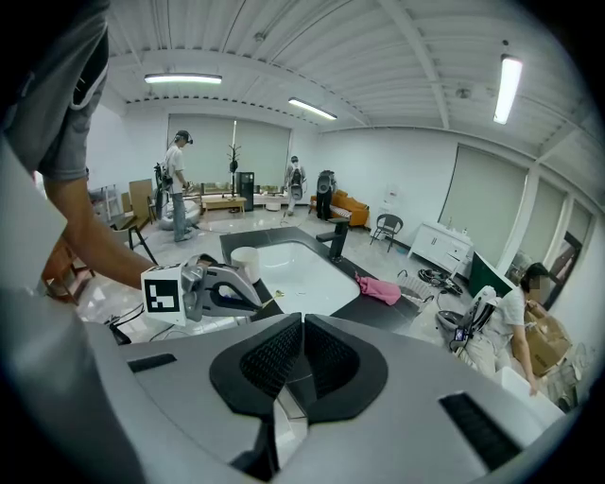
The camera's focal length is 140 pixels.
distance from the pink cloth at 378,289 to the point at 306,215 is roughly 3.6 m
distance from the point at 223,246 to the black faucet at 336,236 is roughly 0.5 m
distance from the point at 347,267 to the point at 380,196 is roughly 3.3 m
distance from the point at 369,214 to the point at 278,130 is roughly 3.5 m
